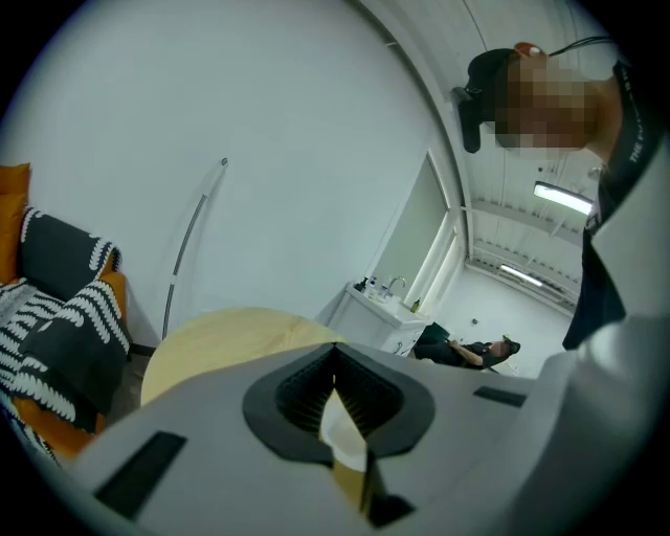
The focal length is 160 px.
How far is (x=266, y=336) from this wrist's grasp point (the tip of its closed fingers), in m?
0.342

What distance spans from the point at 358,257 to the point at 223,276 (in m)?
0.838

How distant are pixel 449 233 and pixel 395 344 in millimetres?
2063

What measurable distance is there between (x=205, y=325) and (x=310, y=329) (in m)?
0.314

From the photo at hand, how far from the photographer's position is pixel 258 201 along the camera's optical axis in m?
0.621

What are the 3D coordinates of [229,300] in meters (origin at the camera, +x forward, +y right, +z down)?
(0.697, -0.528, 0.170)

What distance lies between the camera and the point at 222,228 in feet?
1.882

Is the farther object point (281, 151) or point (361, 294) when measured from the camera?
point (361, 294)

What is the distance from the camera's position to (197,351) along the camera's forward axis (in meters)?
0.218

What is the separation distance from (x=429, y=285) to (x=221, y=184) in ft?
9.449

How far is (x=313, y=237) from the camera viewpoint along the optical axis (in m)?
0.850

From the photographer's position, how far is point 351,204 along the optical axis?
912 millimetres

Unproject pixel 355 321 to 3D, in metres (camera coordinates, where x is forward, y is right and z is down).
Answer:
(1.054, 0.138, 0.380)

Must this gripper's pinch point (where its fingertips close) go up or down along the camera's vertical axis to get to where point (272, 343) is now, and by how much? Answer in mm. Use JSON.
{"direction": "down", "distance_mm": 137}

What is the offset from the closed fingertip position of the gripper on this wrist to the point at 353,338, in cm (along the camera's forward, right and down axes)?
(92.7, 11.6, 44.4)

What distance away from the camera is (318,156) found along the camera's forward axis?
68.9 cm

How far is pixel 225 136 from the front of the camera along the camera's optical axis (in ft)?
1.431

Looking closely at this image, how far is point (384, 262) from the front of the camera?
58.82 inches

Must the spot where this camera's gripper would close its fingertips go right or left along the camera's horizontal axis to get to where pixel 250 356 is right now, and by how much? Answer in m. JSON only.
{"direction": "left", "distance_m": 0.185}

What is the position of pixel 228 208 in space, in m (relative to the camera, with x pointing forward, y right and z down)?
(0.561, -0.442, -0.242)

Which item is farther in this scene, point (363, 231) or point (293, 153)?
point (363, 231)

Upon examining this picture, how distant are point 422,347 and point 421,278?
3.537ft

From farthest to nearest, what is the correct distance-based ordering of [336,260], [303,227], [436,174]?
[436,174] > [336,260] > [303,227]

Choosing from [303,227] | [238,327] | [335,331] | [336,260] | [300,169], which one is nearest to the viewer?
[238,327]

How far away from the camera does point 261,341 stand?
342 millimetres

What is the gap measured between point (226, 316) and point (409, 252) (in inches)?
72.71

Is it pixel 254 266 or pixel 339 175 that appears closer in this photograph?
pixel 254 266
